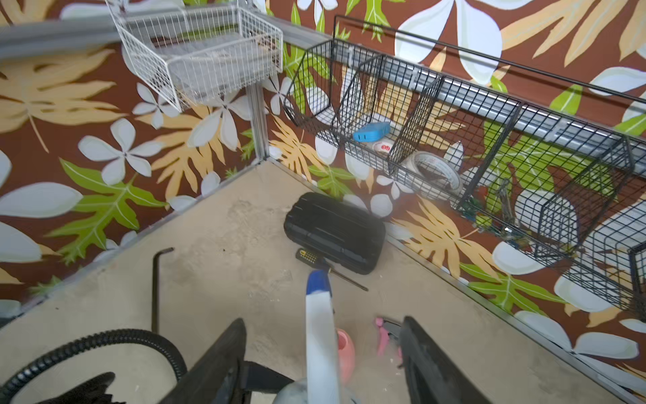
How broad is the black case at pixel (x=335, y=229) (inches)? Return JSON.
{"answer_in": 6}
Measure the black case at pixel (x=335, y=229) for me, longest side. Give it in inches. Return JSON.
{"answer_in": 10}
The black case at pixel (x=335, y=229) is how far from the camera (inches)? Return JSON.
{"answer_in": 22}
